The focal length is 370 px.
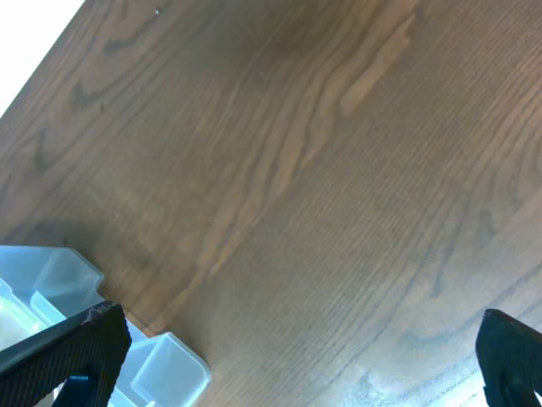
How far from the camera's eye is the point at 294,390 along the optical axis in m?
0.37

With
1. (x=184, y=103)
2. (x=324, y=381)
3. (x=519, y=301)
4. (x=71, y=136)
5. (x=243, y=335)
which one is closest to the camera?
(x=519, y=301)

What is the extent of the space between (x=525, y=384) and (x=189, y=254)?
1.206 ft

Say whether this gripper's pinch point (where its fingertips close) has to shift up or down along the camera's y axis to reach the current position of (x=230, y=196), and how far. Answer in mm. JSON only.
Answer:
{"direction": "up", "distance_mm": 42}

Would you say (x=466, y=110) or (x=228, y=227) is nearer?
(x=466, y=110)

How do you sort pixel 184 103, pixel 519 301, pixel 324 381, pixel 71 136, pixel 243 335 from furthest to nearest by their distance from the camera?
1. pixel 71 136
2. pixel 184 103
3. pixel 243 335
4. pixel 324 381
5. pixel 519 301

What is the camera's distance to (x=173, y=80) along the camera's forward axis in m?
0.42

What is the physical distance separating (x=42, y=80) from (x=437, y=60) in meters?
0.47

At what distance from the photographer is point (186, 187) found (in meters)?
0.41

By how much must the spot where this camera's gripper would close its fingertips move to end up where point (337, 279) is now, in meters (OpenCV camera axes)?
(0.060, 0.042, 0.268)

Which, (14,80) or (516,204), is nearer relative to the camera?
(516,204)

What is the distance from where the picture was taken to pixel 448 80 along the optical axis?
338 millimetres

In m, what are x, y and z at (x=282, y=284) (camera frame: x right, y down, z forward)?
(0.013, 0.083, 0.378)

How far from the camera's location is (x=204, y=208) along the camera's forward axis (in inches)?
16.05

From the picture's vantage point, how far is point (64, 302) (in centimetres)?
37.9

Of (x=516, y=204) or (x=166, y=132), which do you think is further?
(x=166, y=132)

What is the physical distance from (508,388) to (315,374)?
0.32 meters

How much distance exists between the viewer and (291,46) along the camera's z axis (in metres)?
0.39

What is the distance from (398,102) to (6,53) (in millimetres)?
454

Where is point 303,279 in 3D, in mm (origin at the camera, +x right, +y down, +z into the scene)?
(34, 78, 372)

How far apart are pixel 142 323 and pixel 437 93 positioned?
39.9 cm

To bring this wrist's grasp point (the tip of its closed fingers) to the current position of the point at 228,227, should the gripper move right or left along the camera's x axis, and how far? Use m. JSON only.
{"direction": "left", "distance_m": 0.051}

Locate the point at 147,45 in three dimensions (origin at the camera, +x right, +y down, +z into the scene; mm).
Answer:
(-144, -185, 437)

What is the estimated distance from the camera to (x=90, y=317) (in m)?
0.09

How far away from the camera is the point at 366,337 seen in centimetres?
35.2

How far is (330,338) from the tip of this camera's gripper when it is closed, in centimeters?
29.0
